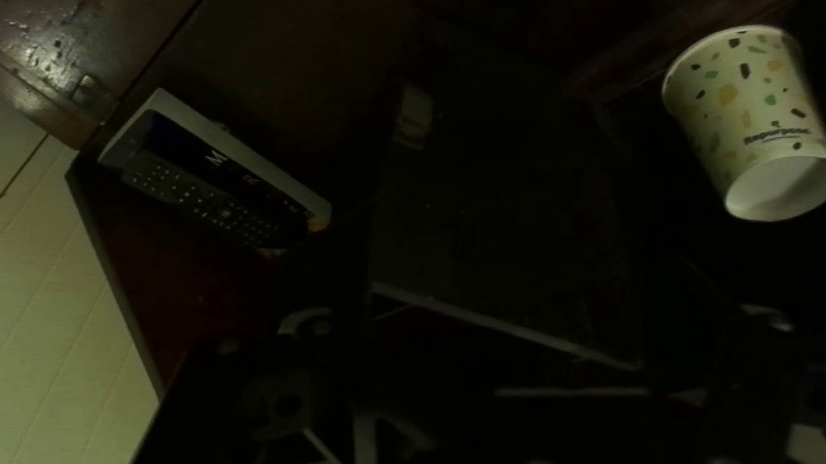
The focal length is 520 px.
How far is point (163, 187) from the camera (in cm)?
46.1
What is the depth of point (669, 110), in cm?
39.5
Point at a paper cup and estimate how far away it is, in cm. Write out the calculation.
Location: (735, 88)
Edges: (717, 33), (780, 219)
Span in the image = √((780 - 717)² + (219 - 33)²) = 196 px
Actual span ≈ 13.3 cm
Distance = focal length × actual span / span in the image = 520 × 13.3 / 196 = 35.3 cm
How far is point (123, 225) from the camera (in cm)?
52.6
